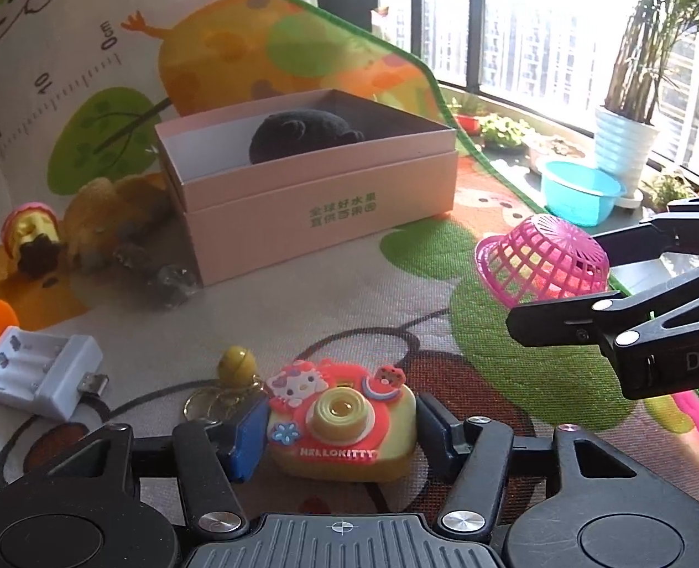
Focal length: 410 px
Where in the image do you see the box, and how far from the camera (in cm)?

(317,201), 25.4 centimeters

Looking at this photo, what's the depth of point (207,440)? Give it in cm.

Point (207,440) sits about 9.0 centimeters away.

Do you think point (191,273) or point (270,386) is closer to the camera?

Point (270,386) sits closer.

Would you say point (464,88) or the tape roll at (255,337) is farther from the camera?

I can't spot any tape roll.

